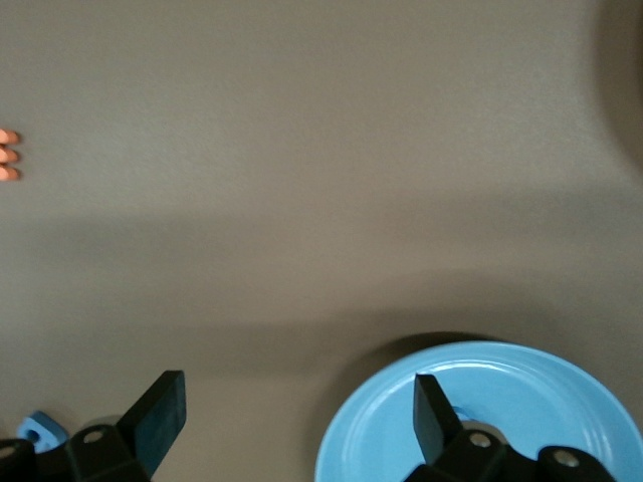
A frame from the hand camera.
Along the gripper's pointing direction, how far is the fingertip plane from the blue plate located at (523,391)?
About 7 cm, forward only.
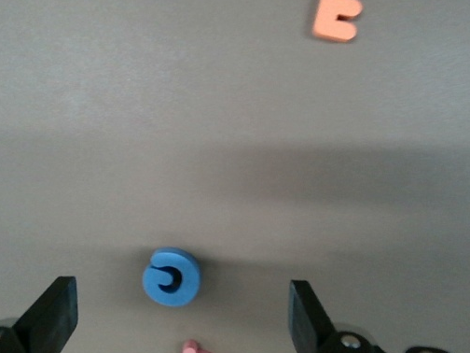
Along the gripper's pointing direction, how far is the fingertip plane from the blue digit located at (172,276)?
About 4 cm, forward only.
